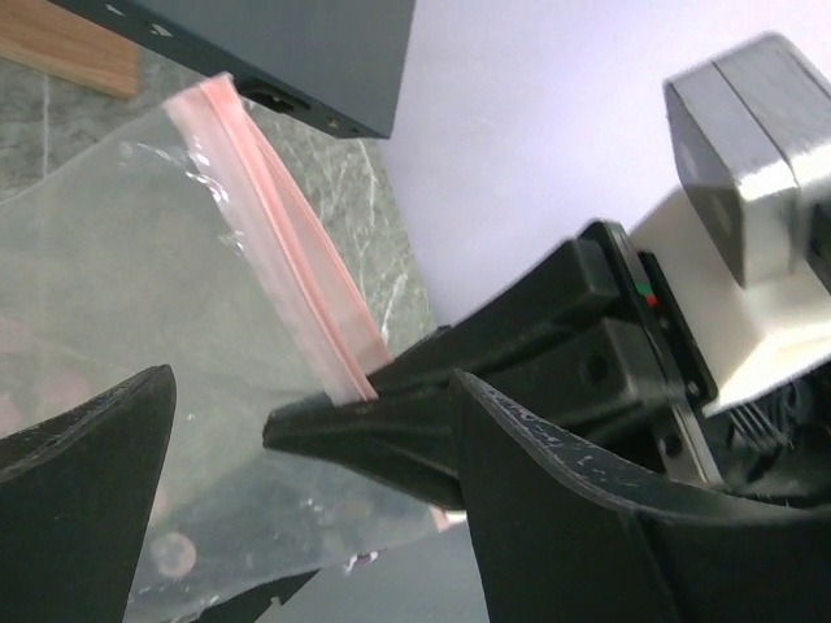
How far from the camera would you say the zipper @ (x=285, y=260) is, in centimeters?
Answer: 15.0
